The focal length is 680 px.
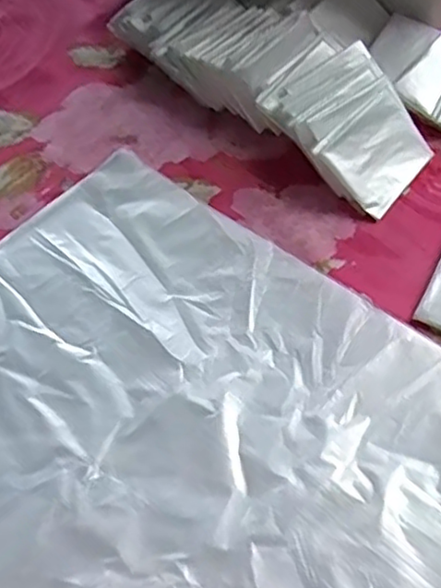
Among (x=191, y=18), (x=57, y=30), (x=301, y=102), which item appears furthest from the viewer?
(x=57, y=30)

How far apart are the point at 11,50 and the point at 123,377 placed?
1.125 ft

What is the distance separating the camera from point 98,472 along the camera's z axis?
36.3 centimetres

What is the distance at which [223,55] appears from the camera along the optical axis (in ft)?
1.656

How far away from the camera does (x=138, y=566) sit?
0.335 m

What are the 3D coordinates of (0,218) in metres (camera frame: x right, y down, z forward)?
(-0.148, -0.052, 0.480)

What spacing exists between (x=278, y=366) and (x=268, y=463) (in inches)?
2.24

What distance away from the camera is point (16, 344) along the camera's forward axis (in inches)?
16.25

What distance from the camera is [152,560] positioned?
13.20 inches

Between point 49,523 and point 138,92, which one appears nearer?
point 49,523

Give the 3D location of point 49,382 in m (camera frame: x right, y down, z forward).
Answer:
(-0.093, 0.048, 0.396)

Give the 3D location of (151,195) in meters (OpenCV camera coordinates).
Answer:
(-0.047, -0.069, 0.476)

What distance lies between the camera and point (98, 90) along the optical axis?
1.809ft

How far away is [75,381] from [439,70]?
1.182 feet

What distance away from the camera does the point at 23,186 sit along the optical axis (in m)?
0.498

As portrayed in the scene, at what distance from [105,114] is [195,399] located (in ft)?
0.860

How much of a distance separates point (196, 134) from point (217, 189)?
0.057 metres

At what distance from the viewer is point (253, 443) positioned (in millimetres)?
364

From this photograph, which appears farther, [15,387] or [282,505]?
[15,387]

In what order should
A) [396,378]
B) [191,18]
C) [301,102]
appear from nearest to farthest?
[396,378], [301,102], [191,18]

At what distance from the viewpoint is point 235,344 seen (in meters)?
0.401

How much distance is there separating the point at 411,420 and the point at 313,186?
0.189 m

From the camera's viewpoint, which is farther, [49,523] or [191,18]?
[191,18]
